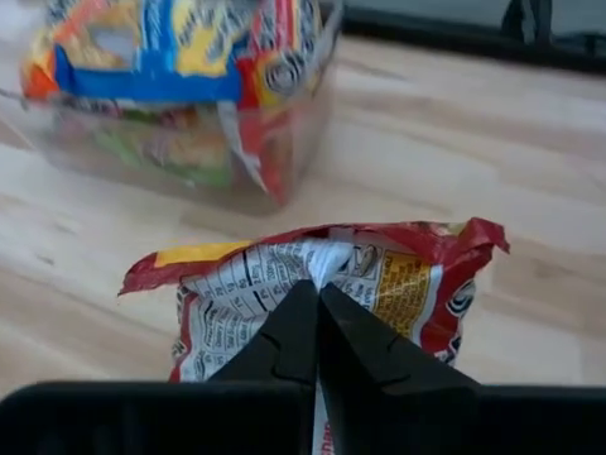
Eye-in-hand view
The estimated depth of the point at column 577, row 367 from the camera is 0.236 metres.
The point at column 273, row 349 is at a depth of 0.067 metres.
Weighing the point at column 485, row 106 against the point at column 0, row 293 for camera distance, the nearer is the point at column 0, row 293.
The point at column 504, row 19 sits 0.394 metres from the camera.
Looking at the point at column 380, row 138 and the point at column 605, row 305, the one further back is the point at column 380, row 138.
